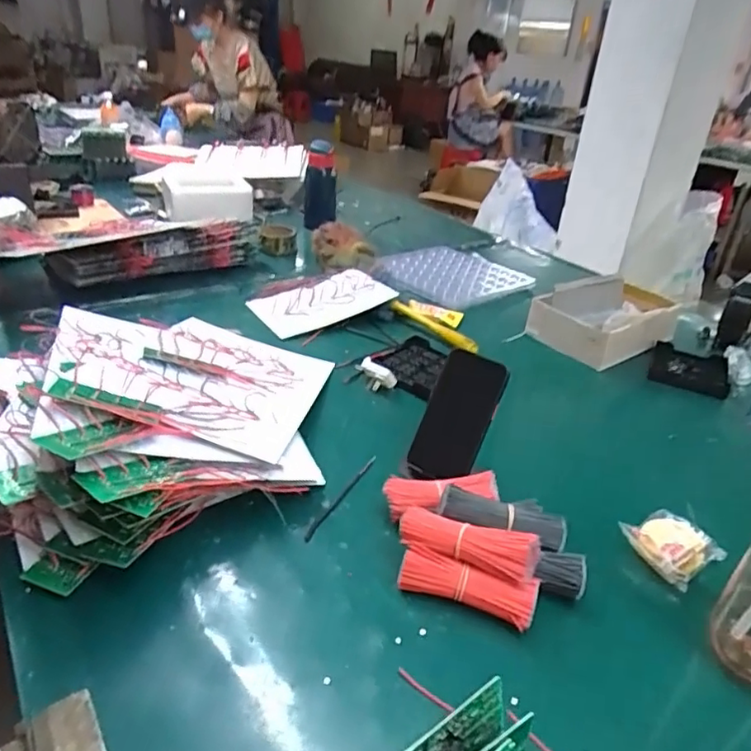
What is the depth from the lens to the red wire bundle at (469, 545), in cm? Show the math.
Opposite edges: (399, 529), (538, 560)
True size parallel to the image plane: about 12.9 cm
Size in the image = sqrt((538 - 399)^2 + (560 - 529)^2) = 142 px
Focal length: about 580 px
Distance from the camera = focal length * true size / size in the image = 580 * 12.9 / 142 = 52.7 cm
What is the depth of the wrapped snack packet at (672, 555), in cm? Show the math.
Opposite edges: (618, 522), (687, 588)
True size parallel to the image plane: about 9.6 cm
Size in the image = sqrt((687 - 618)^2 + (588 - 522)^2) = 95 px
Distance from the camera = focal length * true size / size in the image = 580 * 9.6 / 95 = 58.6 cm
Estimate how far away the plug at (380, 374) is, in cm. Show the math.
Opposite edges: (369, 356), (386, 389)
True size parallel to the image plane: about 5.3 cm
Size in the image = sqrt((386 - 369)^2 + (389 - 356)^2) = 37 px
Distance from the camera = focal length * true size / size in the image = 580 * 5.3 / 37 = 83.1 cm
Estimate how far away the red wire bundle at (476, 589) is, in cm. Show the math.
Opposite edges: (399, 571), (535, 607)
True size parallel to the image plane: about 12.6 cm
Size in the image = sqrt((535 - 399)^2 + (607 - 571)^2) = 141 px
Distance from the camera = focal length * true size / size in the image = 580 * 12.6 / 141 = 51.8 cm
